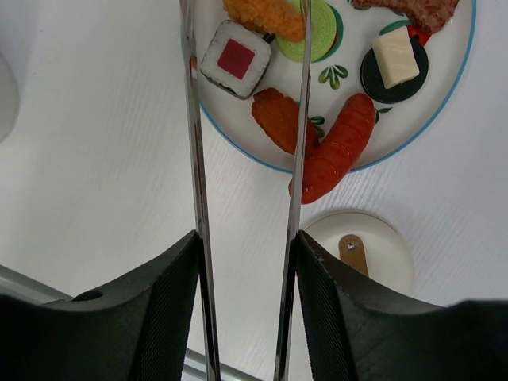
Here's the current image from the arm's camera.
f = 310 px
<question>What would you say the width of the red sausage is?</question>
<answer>About 3 centimetres, judging by the image.</answer>
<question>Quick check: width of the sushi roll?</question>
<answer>Best guess: 4 centimetres.</answer>
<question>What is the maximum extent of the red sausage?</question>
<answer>It measures roughly 9 centimetres.</answer>
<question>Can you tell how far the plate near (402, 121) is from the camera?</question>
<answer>Around 24 centimetres.</answer>
